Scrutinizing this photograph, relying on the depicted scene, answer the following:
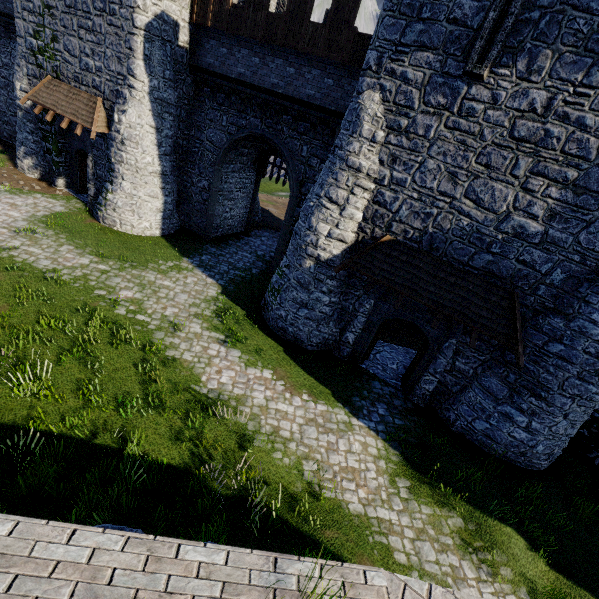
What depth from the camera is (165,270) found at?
15.0m

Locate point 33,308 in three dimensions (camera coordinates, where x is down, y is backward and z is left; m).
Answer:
(0.30, -10.57, 8.89)

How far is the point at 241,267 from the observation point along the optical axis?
1766 cm

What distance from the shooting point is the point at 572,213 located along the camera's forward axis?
340 inches

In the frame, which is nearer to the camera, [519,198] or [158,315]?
[519,198]

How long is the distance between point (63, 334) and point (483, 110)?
1404 cm

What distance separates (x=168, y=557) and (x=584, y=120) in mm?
11637

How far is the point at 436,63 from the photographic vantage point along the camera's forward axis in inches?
355

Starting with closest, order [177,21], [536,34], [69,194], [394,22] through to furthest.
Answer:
[536,34] < [394,22] < [177,21] < [69,194]

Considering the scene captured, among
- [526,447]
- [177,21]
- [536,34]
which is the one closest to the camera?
[536,34]

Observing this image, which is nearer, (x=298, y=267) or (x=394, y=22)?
(x=394, y=22)

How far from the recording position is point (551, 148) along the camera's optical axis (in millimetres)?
8433

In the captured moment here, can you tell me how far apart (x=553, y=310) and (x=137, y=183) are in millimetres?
18140

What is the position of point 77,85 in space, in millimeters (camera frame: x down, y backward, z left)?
(-10790, -16036, 11206)

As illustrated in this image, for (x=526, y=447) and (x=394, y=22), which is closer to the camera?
(x=394, y=22)

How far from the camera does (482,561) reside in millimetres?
7801

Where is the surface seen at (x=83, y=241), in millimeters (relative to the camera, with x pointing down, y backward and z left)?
(-2754, -15052, 10254)

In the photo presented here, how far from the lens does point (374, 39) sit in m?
9.58

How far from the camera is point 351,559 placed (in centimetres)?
667

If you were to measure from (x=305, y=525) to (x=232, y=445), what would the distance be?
258cm

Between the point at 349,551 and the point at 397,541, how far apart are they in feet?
4.98

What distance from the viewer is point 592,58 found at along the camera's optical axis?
7616mm

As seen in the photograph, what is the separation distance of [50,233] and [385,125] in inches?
600
